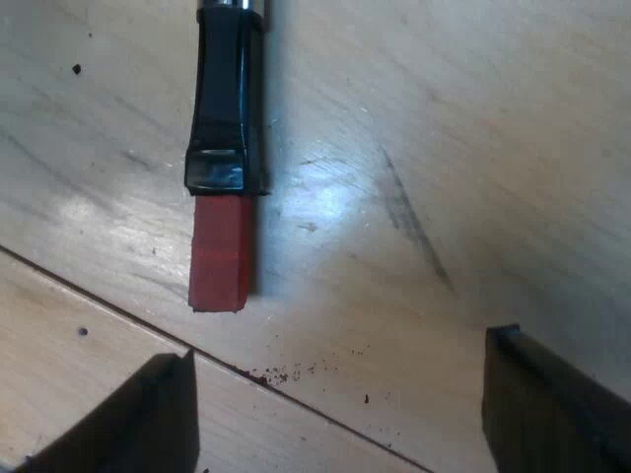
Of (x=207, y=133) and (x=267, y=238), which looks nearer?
(x=207, y=133)

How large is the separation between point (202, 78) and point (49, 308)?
128 millimetres

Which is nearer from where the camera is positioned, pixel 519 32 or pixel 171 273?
pixel 519 32

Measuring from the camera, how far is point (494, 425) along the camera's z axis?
113 millimetres

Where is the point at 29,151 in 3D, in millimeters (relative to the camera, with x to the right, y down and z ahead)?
(-130, -43, 268)

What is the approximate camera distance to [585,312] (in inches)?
9.70

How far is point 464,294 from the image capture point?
0.825ft

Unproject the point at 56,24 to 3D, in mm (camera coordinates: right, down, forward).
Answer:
(-114, -96, 260)

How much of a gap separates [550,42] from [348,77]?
0.080 m

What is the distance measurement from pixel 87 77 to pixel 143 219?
0.065 m

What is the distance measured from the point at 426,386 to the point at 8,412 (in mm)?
193

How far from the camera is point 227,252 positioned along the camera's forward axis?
0.774ft

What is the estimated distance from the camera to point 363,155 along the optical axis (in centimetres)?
25.0

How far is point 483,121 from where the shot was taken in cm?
24.3

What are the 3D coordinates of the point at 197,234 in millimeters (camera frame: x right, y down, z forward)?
(-50, -5, 237)

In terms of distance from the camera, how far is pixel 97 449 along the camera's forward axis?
8.1cm

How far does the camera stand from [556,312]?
0.248 m

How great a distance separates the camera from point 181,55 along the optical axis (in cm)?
25.5

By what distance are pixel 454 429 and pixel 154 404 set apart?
186 mm

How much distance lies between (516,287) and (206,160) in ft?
0.442
